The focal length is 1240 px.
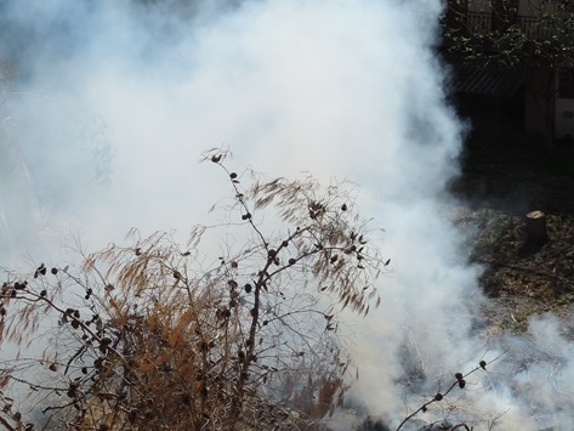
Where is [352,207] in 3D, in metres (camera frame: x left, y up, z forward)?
(-0.88, 0.11, 16.68)

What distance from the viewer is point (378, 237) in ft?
55.0

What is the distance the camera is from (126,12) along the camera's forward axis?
20454 millimetres

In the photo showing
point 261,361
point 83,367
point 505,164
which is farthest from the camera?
point 505,164

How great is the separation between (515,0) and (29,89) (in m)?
8.98

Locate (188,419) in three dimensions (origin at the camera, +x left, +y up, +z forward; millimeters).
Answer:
(614, -1273, 7712)

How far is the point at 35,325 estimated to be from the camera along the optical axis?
354 inches

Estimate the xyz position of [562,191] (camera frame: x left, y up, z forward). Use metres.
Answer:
(-4.36, 0.38, 19.72)

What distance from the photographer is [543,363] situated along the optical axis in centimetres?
1476

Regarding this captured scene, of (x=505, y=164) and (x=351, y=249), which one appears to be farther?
(x=505, y=164)

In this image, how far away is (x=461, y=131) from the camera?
69.5 feet

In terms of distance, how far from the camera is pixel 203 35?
2062 cm

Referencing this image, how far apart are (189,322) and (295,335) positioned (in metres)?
2.54

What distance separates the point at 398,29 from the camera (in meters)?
21.6

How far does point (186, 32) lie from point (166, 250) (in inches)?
454

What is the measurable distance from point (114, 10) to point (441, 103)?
5706 millimetres

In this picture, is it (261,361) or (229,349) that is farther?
(261,361)

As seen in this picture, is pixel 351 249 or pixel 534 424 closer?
pixel 351 249

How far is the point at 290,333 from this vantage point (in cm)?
1113

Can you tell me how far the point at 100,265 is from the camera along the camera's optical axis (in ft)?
40.9

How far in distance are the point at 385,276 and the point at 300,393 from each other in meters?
6.16

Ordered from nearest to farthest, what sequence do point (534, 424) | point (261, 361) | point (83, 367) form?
point (83, 367) < point (261, 361) < point (534, 424)

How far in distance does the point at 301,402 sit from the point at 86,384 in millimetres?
1709
